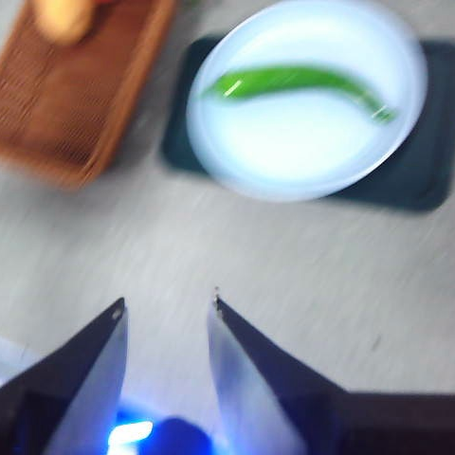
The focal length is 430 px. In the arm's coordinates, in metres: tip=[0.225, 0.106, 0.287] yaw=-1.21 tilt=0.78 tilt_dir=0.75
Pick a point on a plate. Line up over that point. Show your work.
Plate: at (302, 151)
Spot straight below the gripper: (278, 363)
Gap right in the picture ≈ 0.038 m
Gap up in the picture ≈ 0.188 m
Picture right, in the arm's axes = (cos(yaw), sin(yaw)) = (cos(-1.21), sin(-1.21)) = (0.353, -0.936)
Picture up, in the arm's axes = (-sin(yaw), cos(yaw)) = (0.936, 0.353)
Move = gap right × picture right + gap up × picture up = 0.038 × (0.353, -0.936) + 0.188 × (0.936, 0.353) = (0.189, 0.031) m
Goal = tip + move = (0.225, 0.106) + (0.189, 0.031) = (0.414, 0.137) m
Distance to move = √(0.189² + 0.031²) = 0.192 m
Already lined up (within 0.02 m)? 0.192 ≥ 0.02, so no
